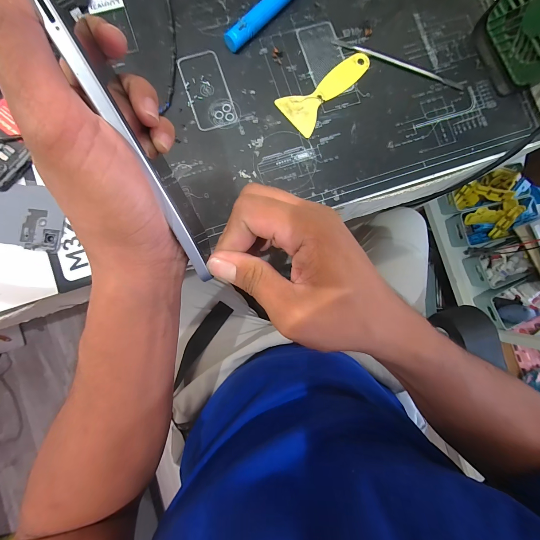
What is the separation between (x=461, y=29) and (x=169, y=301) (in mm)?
468

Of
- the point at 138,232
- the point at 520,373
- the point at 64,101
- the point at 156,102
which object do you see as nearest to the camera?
the point at 64,101

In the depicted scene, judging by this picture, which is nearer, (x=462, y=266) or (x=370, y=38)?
(x=370, y=38)

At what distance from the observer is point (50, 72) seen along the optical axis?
0.309 ft

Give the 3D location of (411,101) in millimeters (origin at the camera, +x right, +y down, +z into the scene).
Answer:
(170, -203, 311)

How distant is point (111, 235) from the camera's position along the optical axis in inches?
4.69

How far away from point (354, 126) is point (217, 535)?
0.38 m

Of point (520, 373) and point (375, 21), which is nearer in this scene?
point (375, 21)

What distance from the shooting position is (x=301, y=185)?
29.5 centimetres

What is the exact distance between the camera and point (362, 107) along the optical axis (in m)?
0.31

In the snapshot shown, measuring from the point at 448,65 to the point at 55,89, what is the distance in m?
0.42

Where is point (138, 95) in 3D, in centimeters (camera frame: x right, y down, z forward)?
(-7.9, -10.4, 15.4)

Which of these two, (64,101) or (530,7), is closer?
(64,101)

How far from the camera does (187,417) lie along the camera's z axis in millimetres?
375

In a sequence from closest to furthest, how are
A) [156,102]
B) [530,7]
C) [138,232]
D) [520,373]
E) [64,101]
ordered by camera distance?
[64,101] → [138,232] → [156,102] → [530,7] → [520,373]

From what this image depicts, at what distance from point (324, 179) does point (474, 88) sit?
0.733ft

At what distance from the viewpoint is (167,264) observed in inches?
5.88

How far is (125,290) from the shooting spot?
138mm

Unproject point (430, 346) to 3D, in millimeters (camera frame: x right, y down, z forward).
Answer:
(103, 50, 166)

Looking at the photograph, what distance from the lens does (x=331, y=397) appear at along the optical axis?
272 mm

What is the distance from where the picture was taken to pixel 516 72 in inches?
11.72

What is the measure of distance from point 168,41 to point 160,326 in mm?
333

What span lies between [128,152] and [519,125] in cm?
43.5
